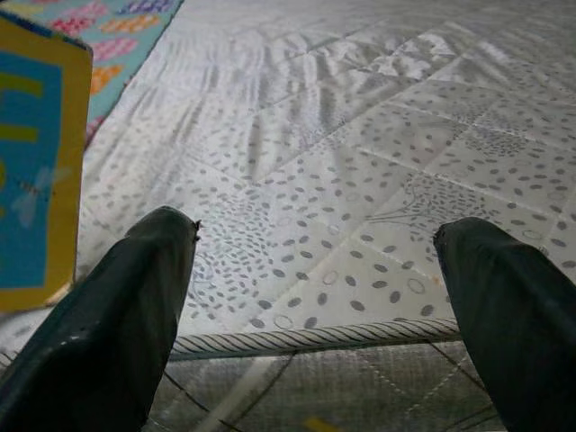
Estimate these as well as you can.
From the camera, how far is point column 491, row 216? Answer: 253mm.
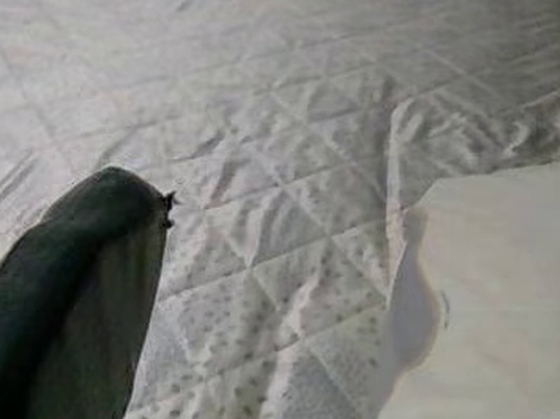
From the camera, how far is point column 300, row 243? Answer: 664mm.
